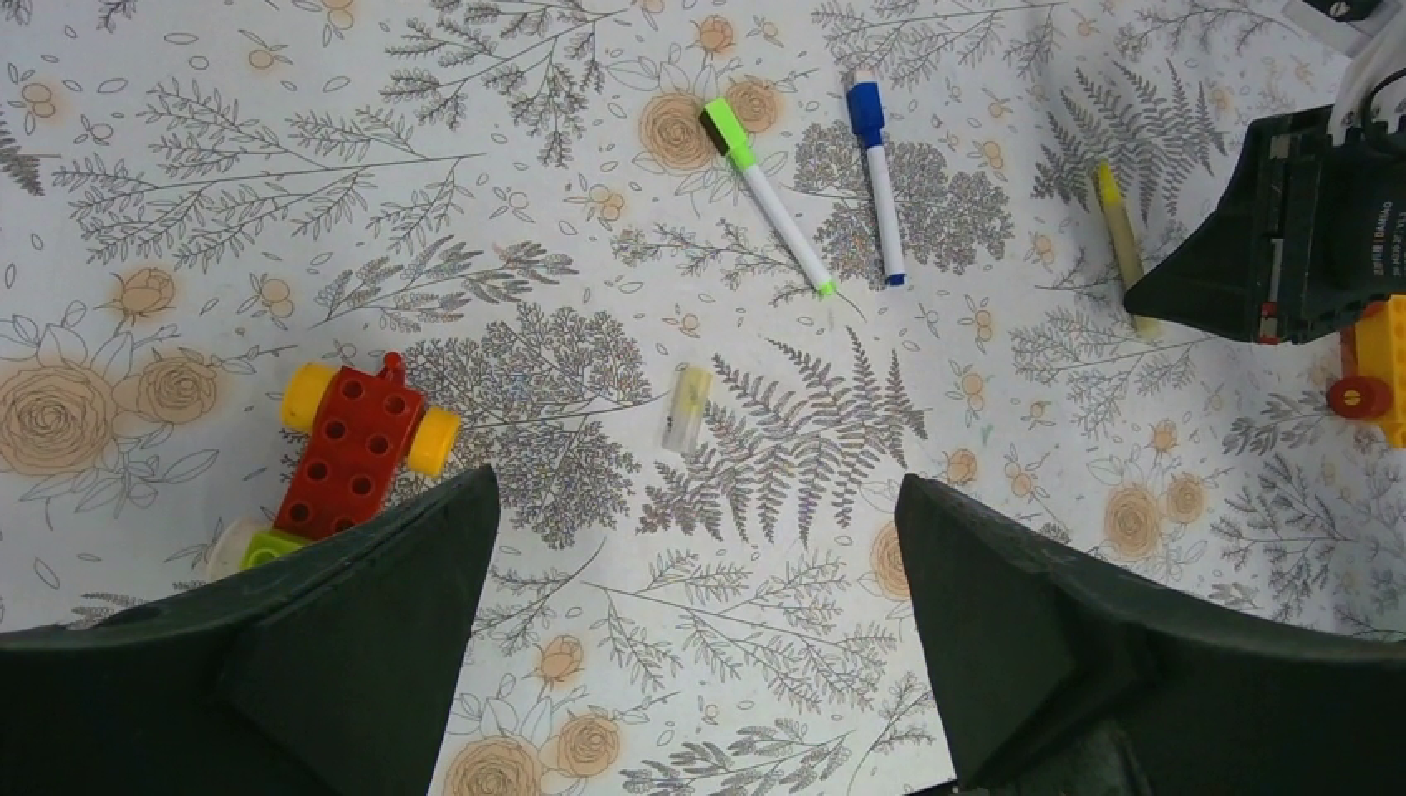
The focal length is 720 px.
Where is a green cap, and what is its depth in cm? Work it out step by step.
Location: (725, 128)
Endpoints: (708, 103), (748, 166)
Apparent span = sqrt((748 - 708)**2 + (166 - 103)**2) = 75 px
Physical span ~ 3.4 cm
Depth = focal length * physical span / apparent span = 720 * 3.4 / 75 = 32.6 cm
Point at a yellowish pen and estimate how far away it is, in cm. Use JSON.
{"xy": [1110, 198], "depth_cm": 40.9}
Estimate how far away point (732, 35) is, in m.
0.355
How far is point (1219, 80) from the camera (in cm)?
44.7
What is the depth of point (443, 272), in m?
0.307
